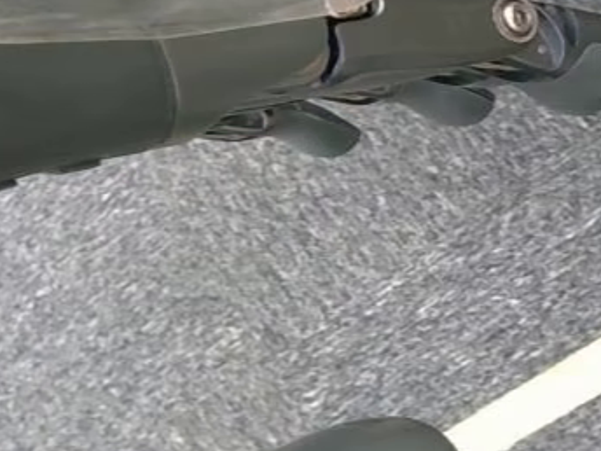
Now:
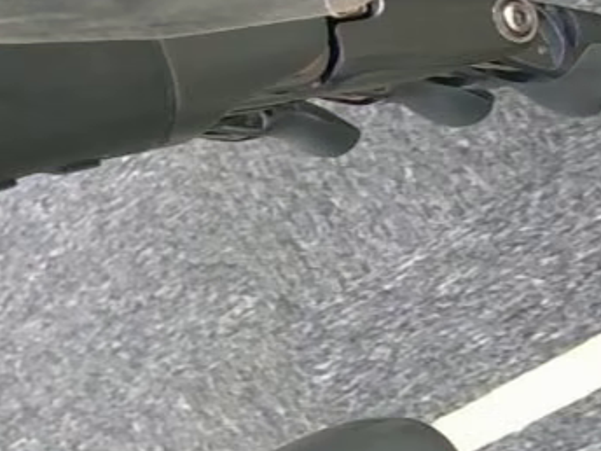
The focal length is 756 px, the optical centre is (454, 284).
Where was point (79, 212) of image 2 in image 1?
[63, 251]
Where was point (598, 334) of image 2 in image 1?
[576, 351]
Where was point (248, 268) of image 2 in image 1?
[232, 300]
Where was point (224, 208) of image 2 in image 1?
[204, 242]
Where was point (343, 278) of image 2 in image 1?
[325, 306]
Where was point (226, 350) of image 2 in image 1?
[214, 382]
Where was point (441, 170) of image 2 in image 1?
[412, 197]
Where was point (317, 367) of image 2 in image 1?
[305, 395]
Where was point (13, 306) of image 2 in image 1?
[2, 347]
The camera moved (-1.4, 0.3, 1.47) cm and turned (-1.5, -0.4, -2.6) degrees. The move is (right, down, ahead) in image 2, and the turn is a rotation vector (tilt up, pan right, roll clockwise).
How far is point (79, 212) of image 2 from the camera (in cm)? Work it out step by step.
Same point in image 1: (63, 251)
Lens distortion: small
With the camera's turn undone = (63, 251) rotated by (1.5, 0.4, 2.6) degrees = (71, 214)
Disparity in x = 71 - 79 = -8 px, too small to triangulate
Depth by eye ~ 82.6 cm
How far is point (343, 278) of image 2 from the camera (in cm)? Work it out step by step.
Same point in image 1: (325, 306)
Lens distortion: small
With the camera's turn undone = (325, 306) rotated by (1.5, 0.4, 2.6) degrees = (330, 280)
Disparity in x = 330 - 343 = -13 px
Pixels from centre = 330 - 454 = -124 px
Depth = (focal length * move right - pixels from centre * move ahead) / disparity = (756 * (-1.4) - (-124) * 1.47) / (-13) = (-1058.4 - (-182.28)) / (-13) = -876.12 / (-13) = 67.4 cm
